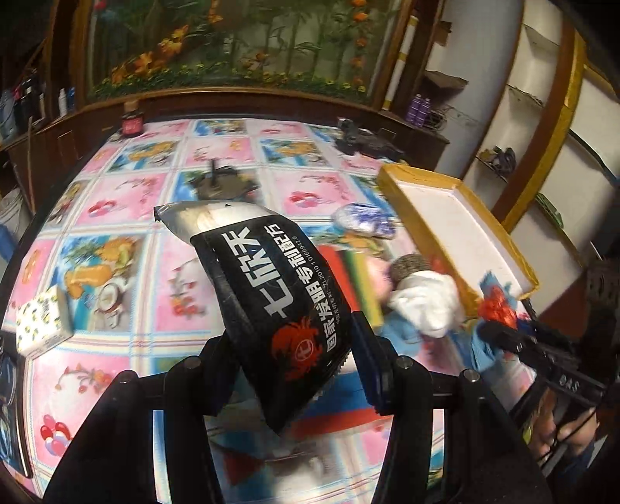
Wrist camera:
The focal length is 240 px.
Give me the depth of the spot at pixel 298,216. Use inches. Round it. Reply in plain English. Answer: The spot at pixel 298,216 lies at roughly 12 in from the camera.
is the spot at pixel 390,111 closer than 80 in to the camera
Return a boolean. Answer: True
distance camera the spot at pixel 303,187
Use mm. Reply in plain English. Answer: From the lens, the spot at pixel 303,187 is about 352 mm away.
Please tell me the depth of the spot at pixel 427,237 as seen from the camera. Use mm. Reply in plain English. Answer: The z-distance from the camera to the spot at pixel 427,237 is 277 mm.
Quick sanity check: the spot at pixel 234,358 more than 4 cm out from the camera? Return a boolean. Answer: True
